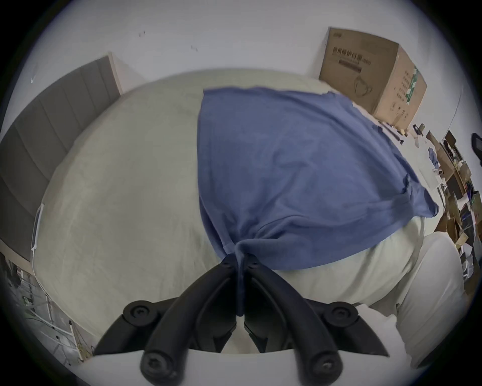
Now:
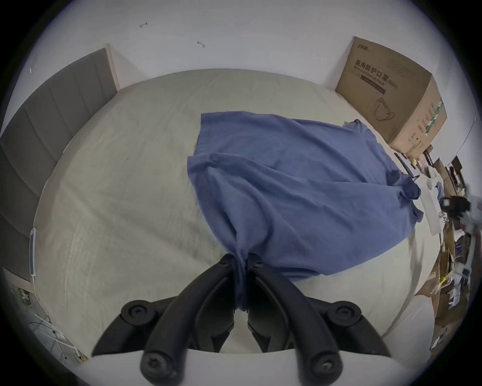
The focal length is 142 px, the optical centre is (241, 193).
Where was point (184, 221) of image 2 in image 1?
[193, 143]
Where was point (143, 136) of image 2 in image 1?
[156, 110]
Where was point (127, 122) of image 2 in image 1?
[138, 107]
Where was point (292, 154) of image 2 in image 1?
[274, 107]
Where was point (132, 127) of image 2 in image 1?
[145, 108]
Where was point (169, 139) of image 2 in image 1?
[179, 108]
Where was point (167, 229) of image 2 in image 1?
[179, 150]
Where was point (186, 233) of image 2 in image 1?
[195, 149]
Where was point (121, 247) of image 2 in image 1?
[136, 170]
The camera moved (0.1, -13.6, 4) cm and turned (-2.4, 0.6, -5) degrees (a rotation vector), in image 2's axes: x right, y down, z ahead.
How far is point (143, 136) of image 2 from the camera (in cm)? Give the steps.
Same point in image 1: (156, 110)
Lens distortion: too large to triangulate
Depth by eye ≈ 25.9 cm
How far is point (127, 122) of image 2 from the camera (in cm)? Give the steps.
Same point in image 1: (138, 107)
Lens distortion: too large to triangulate
Depth by eye ≈ 29.4 cm
